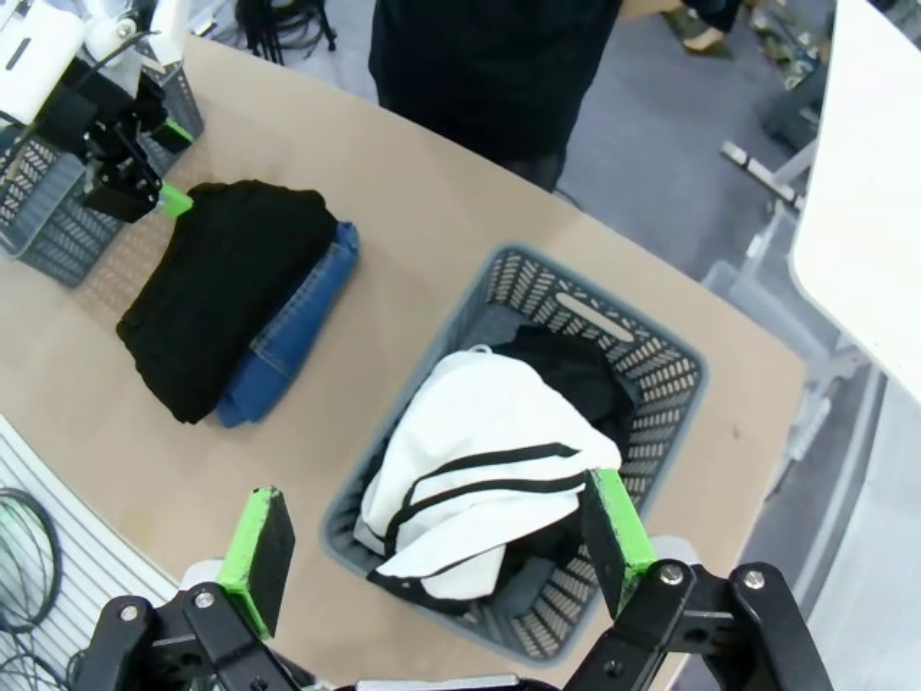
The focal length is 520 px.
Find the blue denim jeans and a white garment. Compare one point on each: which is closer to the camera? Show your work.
Blue denim jeans: pixel (274, 360), depth ≈ 47.7 cm
White garment: pixel (481, 403), depth ≈ 39.8 cm
Depths: 39.8 < 47.7
Closer: white garment
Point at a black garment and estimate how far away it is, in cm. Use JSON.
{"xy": [251, 238], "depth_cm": 44.3}
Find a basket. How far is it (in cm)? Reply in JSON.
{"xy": [533, 619], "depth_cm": 45.9}
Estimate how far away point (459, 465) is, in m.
0.37
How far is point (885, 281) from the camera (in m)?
0.64
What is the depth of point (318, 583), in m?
0.48
